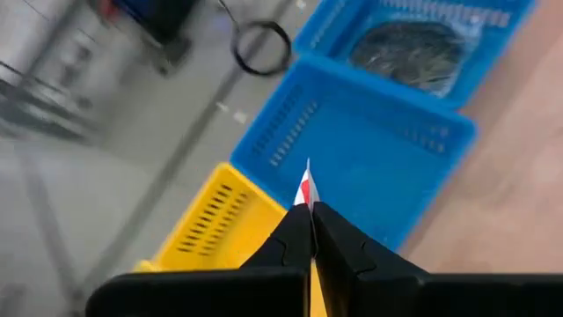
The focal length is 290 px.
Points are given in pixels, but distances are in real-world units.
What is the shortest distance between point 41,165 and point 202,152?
1.814 meters

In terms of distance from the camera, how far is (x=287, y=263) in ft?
0.203

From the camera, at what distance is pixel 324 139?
0.898 ft

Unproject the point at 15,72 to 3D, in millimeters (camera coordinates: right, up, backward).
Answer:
(-1907, 632, -2006)

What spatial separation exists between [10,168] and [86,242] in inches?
60.42

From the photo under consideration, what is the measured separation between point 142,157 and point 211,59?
2.394ft

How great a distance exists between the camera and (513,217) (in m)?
0.190

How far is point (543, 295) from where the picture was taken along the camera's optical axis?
0.117 ft

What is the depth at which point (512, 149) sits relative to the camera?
202mm

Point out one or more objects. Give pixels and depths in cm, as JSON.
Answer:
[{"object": "dark packet", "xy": [413, 53], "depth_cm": 25.6}]

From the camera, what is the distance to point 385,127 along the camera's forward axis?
25.0 centimetres

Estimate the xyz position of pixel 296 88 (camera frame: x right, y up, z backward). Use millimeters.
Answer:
(11, 64, -251)

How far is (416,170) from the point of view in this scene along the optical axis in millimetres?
227

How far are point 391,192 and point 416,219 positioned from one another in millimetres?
46

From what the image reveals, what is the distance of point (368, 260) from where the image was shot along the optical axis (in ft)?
0.208

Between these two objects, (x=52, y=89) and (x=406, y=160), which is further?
(x=52, y=89)

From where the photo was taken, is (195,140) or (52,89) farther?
(52,89)

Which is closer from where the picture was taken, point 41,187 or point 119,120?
point 119,120
